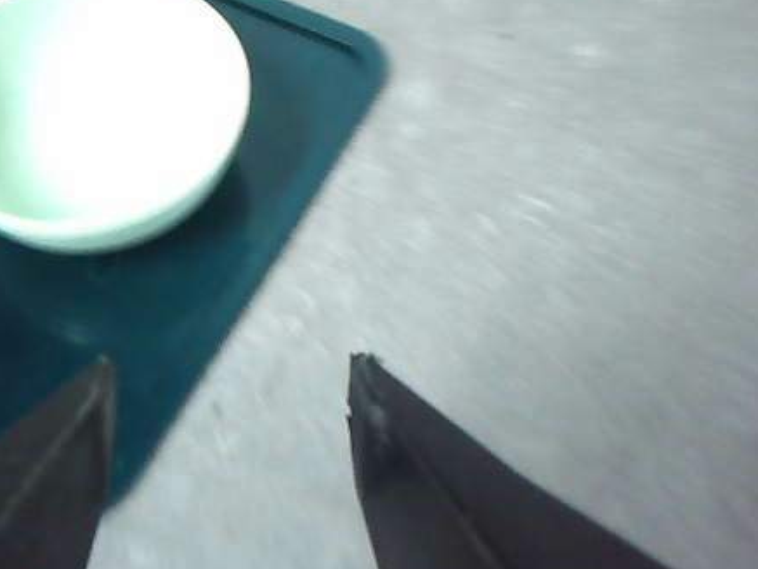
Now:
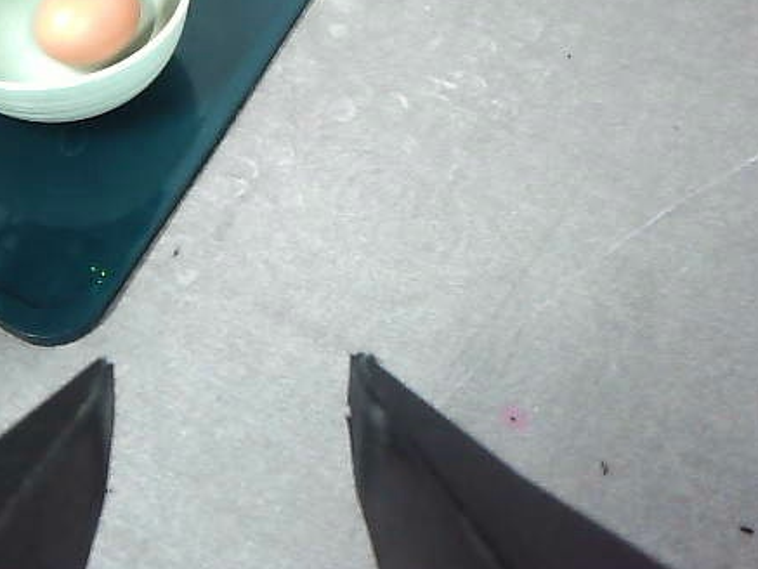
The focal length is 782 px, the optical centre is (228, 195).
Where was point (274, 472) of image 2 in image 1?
out of view
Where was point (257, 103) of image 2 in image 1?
[314, 220]
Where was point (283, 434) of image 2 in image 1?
out of view
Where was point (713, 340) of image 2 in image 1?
out of view
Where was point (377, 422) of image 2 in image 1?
on the gripper
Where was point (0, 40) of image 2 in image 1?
[26, 143]
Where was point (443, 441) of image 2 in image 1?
on the gripper
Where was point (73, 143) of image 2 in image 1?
[103, 267]
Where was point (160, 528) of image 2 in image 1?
out of view
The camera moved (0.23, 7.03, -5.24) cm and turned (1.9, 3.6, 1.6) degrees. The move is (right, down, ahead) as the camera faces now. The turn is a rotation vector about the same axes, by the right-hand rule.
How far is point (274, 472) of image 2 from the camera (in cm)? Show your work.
Same point in image 1: out of view, so can't triangulate
Depth by eye ≈ 30.8 cm
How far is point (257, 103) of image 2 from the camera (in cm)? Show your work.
Same point in image 1: (314, 220)
Lens distortion: small
Corrected for the turn = (314, 220) rotated by (-1.9, -3.6, -1.6) degrees = (266, 244)
Disparity in y = 244 − 103 = 141 px
Pixels from centre = 244 − 195 = 49 px
Depth = (focal length × move down − pixels from centre × move ahead) / disparity = (782 × 7.03 − 49 × (-5.24)) / 141 = (5497.46 − (-256.76)) / 141 = 5754.22 / 141 = 40.8 cm
